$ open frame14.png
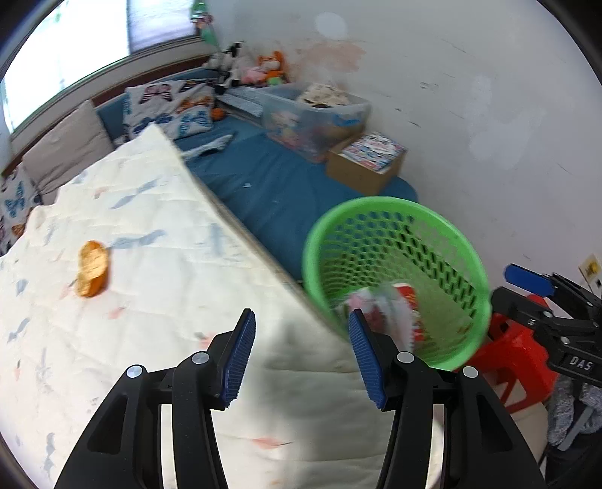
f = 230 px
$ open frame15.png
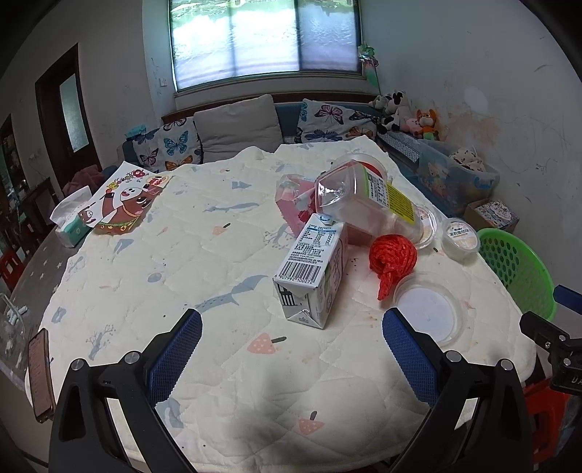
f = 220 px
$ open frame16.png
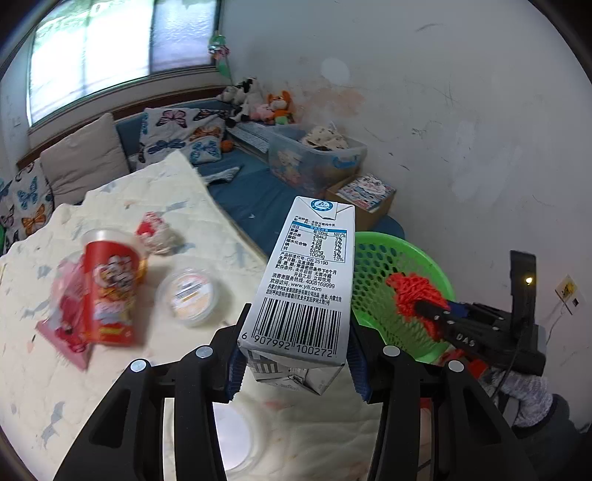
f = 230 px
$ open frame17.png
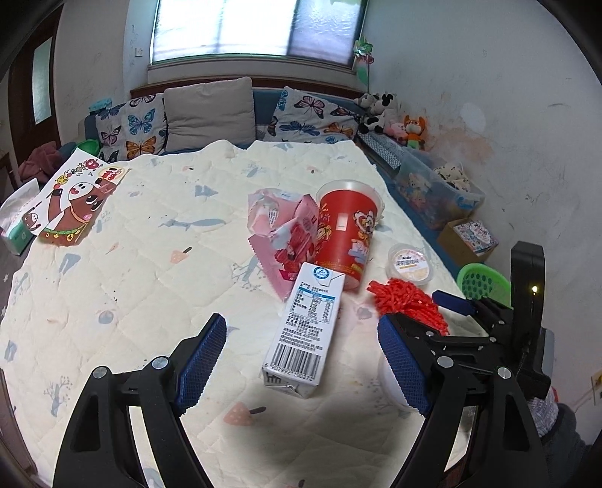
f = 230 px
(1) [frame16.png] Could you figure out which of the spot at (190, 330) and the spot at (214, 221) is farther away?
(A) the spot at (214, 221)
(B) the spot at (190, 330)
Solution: A
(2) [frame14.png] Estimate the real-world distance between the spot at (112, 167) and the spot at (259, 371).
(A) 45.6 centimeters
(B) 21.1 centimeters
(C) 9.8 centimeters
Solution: A
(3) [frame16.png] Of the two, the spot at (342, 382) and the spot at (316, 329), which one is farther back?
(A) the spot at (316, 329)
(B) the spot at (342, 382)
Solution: B
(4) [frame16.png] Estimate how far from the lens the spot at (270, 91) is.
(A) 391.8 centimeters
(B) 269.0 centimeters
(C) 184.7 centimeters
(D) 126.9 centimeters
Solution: D
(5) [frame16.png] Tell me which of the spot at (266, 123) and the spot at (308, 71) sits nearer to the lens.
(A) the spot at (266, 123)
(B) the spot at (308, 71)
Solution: B
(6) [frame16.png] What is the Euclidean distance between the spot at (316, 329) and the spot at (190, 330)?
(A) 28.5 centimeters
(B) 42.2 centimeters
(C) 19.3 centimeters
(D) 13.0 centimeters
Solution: C
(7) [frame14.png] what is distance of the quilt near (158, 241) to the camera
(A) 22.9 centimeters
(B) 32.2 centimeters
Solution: A
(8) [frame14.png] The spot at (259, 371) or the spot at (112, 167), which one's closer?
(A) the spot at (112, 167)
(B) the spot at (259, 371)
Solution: B
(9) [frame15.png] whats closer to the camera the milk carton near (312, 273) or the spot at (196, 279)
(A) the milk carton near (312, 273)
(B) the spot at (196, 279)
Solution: A
